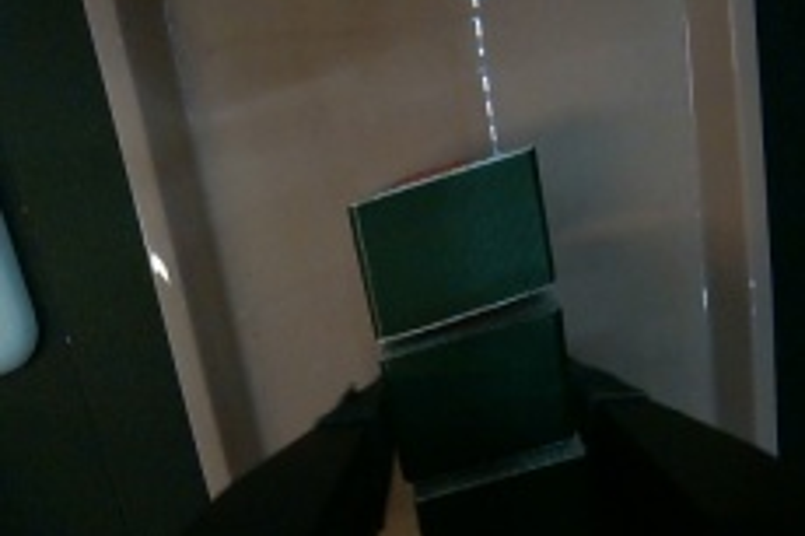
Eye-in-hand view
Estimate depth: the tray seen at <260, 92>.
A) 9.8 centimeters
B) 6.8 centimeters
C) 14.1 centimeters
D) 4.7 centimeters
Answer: C
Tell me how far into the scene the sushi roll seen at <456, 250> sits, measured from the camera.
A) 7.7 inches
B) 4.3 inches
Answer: B
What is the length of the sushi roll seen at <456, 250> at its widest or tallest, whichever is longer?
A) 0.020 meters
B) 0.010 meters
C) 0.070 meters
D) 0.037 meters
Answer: D
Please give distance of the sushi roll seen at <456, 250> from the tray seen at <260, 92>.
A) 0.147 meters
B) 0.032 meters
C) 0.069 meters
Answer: C
